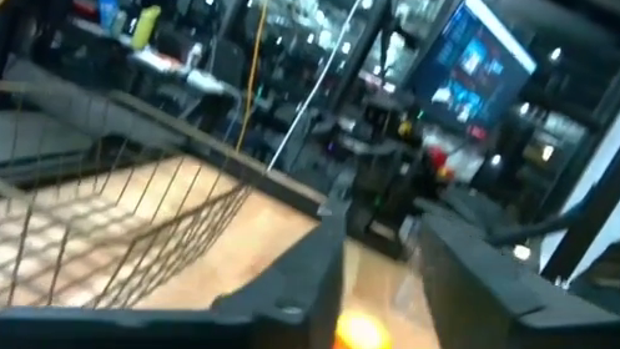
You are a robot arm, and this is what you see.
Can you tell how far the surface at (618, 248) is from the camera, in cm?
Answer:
124 centimeters
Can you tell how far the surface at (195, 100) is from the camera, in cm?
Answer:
224 centimeters
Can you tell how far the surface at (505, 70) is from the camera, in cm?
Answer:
117 centimeters
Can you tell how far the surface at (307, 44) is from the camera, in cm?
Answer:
318 centimeters
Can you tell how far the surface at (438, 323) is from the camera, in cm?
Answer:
8 centimeters
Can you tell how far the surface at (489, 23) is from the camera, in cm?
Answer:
109 centimeters
